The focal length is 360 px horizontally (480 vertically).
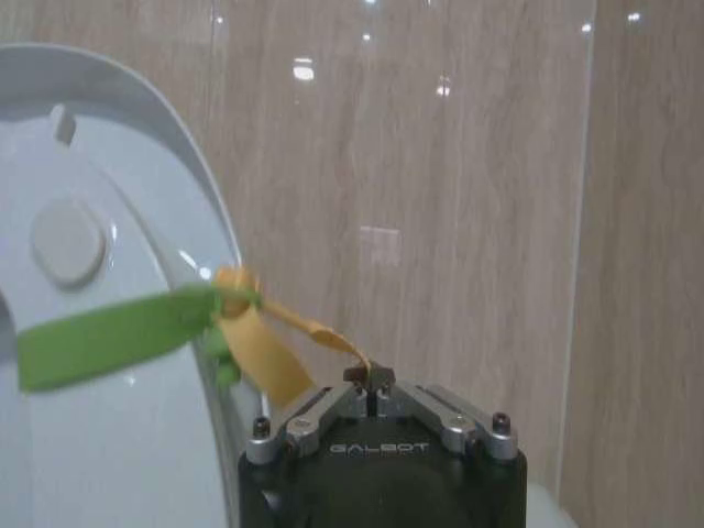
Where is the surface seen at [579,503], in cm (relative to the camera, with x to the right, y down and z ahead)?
(25.1, 19.8, 39.6)

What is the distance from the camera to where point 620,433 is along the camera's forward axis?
39.4 centimetres

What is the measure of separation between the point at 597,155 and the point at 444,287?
0.217 meters

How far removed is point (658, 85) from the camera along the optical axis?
388 millimetres

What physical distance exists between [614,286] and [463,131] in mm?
220

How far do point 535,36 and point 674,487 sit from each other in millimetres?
388

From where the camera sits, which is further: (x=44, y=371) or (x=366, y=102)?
(x=366, y=102)

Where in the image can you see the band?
(165, 325)

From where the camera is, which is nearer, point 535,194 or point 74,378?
point 74,378

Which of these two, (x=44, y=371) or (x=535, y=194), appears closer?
(x=44, y=371)

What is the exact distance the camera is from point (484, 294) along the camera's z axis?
41.7 centimetres

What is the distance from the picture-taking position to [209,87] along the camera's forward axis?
0.444 meters

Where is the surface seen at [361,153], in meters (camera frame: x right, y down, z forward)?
(0.007, -0.104, 0.432)

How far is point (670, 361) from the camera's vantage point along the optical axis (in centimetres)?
34.7

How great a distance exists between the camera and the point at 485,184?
1.390 feet

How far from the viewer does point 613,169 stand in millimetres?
419

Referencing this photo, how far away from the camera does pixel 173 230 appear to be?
0.190m

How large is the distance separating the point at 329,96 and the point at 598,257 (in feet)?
1.148
